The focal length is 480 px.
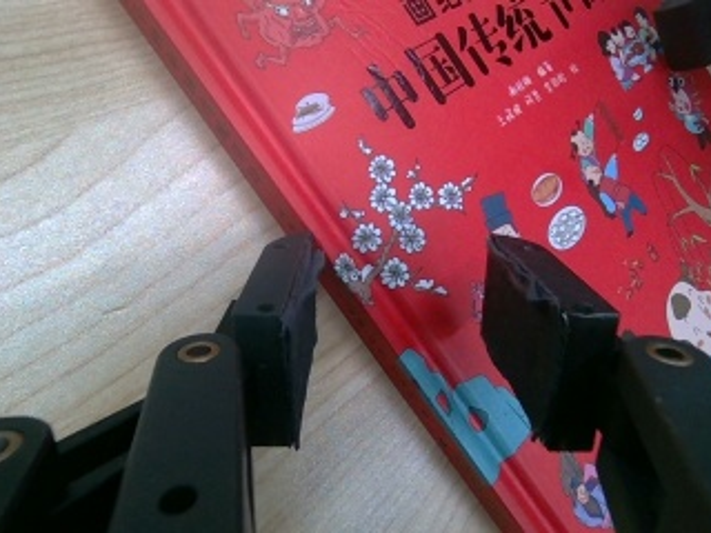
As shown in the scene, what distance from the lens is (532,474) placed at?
0.10 m

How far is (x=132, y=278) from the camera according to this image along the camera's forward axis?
9.7 centimetres

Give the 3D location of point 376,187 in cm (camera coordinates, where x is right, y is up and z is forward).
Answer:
(0.4, 1.7, 10.3)

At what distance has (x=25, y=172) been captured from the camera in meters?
0.09

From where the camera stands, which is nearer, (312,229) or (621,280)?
(312,229)

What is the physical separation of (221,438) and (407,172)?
0.07 metres

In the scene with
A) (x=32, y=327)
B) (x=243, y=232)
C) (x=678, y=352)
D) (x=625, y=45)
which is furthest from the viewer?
(x=625, y=45)

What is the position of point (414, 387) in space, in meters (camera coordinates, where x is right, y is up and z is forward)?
(0.014, -0.028, 0.111)

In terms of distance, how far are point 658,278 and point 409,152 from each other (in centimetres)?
9.2

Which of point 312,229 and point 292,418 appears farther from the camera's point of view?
point 312,229

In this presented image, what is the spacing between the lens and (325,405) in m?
0.11

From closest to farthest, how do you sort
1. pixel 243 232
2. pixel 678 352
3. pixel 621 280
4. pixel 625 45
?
pixel 678 352 → pixel 243 232 → pixel 621 280 → pixel 625 45

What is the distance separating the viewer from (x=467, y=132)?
119mm

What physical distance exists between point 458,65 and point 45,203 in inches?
3.92

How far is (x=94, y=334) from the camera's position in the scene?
9.2 cm

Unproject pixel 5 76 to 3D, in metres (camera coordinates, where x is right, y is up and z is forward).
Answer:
(-0.069, 0.038, 0.094)

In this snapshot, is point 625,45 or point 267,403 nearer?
point 267,403

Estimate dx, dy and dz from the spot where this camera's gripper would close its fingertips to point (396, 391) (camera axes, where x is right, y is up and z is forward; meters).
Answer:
(0.001, -0.028, 0.004)

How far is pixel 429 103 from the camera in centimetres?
11.5

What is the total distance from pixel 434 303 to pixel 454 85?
56mm

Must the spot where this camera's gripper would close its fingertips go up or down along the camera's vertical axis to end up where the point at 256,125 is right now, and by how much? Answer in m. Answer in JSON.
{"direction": "up", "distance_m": 0.030}

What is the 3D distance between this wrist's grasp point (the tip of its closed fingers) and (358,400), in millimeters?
30

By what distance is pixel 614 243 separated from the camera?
13.9cm

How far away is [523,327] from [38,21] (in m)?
0.11

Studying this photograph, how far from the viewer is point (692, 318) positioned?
150 millimetres

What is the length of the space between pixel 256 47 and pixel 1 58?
0.05 m

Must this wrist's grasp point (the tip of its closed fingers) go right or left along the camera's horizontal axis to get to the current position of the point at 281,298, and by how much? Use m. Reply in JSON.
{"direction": "left", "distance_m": 0.020}
